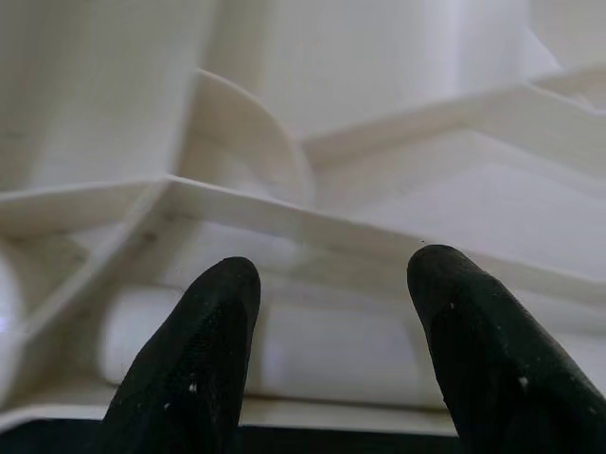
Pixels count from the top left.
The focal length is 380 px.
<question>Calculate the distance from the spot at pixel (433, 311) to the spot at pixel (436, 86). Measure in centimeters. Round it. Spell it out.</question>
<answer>thirteen centimetres</answer>
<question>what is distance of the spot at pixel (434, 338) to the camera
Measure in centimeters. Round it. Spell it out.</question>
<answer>eight centimetres</answer>
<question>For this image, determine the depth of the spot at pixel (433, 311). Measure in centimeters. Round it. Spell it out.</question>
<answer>eight centimetres</answer>
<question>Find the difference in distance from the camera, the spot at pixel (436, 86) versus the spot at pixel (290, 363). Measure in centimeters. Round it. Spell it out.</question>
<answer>seven centimetres</answer>
